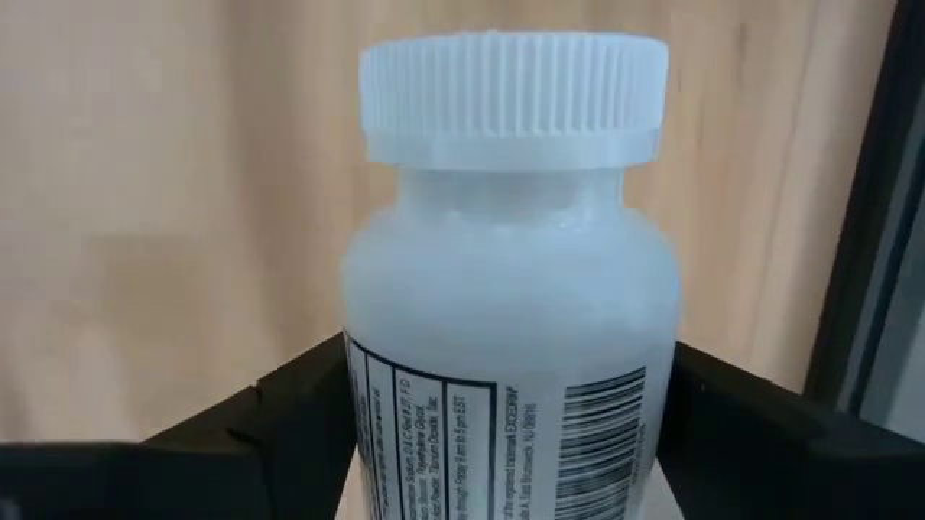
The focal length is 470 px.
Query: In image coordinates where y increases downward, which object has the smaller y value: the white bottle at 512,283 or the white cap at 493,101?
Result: The white cap.
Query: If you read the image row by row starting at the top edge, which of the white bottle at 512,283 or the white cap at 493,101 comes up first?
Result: The white cap.
